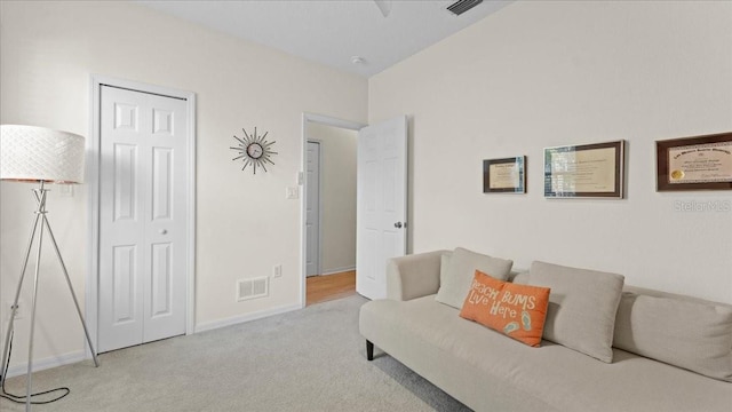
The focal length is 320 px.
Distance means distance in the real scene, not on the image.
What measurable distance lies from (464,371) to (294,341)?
158 centimetres

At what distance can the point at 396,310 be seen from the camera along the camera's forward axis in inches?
87.1

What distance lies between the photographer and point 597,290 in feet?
5.53

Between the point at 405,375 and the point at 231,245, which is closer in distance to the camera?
the point at 405,375

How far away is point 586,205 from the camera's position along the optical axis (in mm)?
2098

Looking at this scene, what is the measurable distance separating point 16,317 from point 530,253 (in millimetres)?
3645

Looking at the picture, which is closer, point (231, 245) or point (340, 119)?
point (231, 245)

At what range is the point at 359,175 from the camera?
4.00 m

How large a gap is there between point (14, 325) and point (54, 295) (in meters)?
0.26

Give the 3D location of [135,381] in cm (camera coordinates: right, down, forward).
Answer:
(-151, 115, 208)

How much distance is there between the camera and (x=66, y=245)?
2307 mm

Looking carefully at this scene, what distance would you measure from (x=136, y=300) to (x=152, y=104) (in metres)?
1.61

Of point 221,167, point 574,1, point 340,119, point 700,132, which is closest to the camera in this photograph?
point 700,132

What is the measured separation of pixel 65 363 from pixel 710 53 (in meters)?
4.44

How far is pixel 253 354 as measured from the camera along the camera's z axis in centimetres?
247

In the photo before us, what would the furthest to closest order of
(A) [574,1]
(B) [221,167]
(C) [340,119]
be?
(C) [340,119] > (B) [221,167] > (A) [574,1]

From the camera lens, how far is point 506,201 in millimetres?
2562

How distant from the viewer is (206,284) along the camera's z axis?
293 cm

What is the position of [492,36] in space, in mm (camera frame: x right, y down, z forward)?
(1043, -1401, 2627)

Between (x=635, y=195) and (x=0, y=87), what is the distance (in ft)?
13.3

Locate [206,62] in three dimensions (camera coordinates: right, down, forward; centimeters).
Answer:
(-145, -131, 290)

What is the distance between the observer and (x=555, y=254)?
226 cm

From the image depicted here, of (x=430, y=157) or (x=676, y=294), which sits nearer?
(x=676, y=294)
